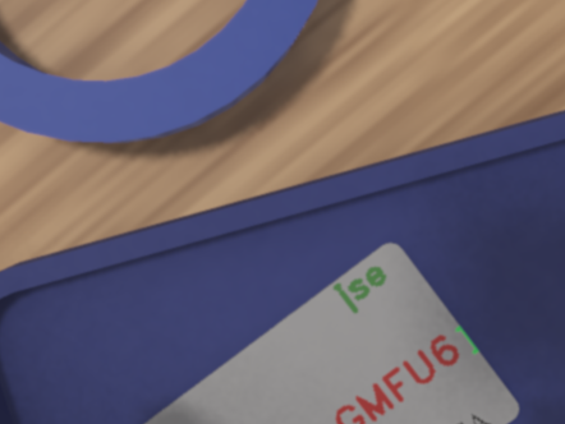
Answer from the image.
[request] Please report the distance between the lens and the tray near (469, 231). A rough figure will do.
[reply] 19 centimetres.
[request] At what distance from the camera does the spot at (242, 44) appear? A rough figure will do.
[reply] 16 centimetres.
[request] How far is the card near (324, 413) from me, looking through this camera? A rough figure will do.
[reply] 19 centimetres.
[request] Judge whether the spot at (408, 365) lies more than 30 centimetres away from the camera.
[reply] No.
